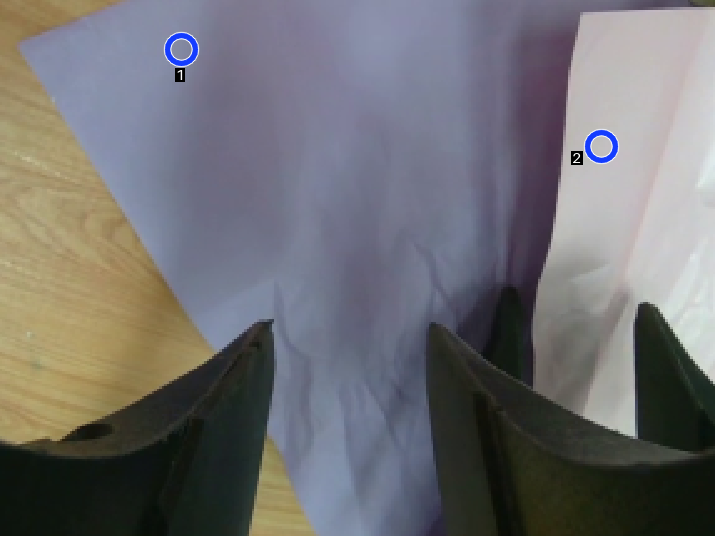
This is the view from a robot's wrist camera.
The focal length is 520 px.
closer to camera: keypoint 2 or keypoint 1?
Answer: Looking at keypoint 2 and keypoint 1, the camera sits closer to keypoint 1.
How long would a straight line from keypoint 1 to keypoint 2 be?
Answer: As the crow flies, keypoint 1 to keypoint 2 is 17.5cm.
